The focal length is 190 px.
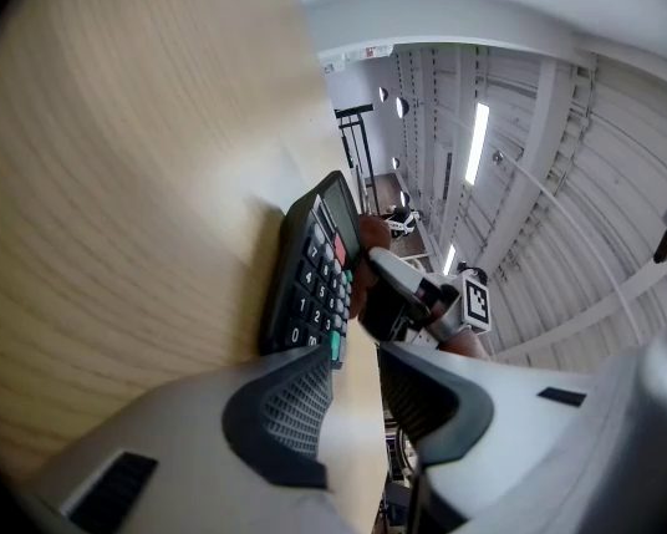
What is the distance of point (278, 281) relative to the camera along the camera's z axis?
0.327 feet

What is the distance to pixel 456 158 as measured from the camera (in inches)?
107.81

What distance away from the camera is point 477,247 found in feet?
9.742

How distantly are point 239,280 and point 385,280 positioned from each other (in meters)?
0.179

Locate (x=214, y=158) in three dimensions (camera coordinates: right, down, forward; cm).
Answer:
(-5.9, -5.0, 7.5)

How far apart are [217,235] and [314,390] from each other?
0.088 metres

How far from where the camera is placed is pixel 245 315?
0.088 m

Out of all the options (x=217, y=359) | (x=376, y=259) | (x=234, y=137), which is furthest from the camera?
(x=376, y=259)

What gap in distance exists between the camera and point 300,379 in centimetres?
7.9

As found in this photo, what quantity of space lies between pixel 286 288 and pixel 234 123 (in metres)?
0.101

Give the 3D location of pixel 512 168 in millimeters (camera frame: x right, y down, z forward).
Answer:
(2424, -1312, 1681)

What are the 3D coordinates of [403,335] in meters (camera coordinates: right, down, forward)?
(0.085, 0.086, 0.217)

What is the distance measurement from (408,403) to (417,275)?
0.521 ft

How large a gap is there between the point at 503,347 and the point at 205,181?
4060 millimetres

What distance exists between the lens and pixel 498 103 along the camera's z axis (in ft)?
4.715

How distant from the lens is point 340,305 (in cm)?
15.7

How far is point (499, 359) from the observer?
2296 mm

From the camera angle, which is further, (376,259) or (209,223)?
(376,259)

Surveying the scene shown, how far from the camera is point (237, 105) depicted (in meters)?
0.086

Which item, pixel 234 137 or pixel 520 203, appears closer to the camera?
pixel 234 137

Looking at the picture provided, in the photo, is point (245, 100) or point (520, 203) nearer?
point (245, 100)

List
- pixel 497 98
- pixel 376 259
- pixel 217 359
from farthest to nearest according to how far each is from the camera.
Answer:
pixel 497 98 > pixel 376 259 > pixel 217 359

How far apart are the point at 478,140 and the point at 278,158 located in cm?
289.1
